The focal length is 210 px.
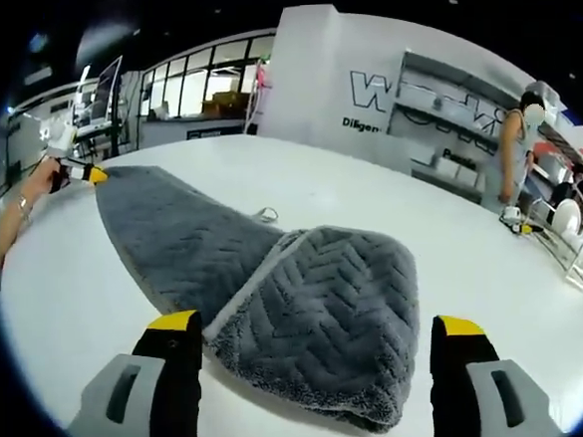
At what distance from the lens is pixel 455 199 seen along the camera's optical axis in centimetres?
66.2

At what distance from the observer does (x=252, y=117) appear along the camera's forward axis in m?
2.532

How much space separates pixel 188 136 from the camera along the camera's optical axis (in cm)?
200.0

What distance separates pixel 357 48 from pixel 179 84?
427.2 cm

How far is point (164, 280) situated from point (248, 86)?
159.77 inches

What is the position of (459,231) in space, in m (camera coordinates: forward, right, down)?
(0.377, 0.388, 0.029)

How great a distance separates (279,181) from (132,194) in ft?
1.013

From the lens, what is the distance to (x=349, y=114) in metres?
2.312

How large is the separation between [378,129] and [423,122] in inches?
22.23

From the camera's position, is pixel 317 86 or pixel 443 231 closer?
pixel 443 231

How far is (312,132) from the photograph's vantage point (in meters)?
2.570

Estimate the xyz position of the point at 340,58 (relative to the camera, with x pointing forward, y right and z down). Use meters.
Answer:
(2.038, 0.554, -2.021)

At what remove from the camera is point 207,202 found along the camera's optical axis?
0.308 m

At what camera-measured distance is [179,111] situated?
164.57 inches

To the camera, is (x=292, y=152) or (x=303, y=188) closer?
(x=303, y=188)

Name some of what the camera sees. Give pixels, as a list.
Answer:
- towel (320, 302)
- table (499, 272)

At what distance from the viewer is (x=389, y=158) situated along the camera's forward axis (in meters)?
1.215

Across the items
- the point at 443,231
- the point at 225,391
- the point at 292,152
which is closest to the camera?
the point at 225,391
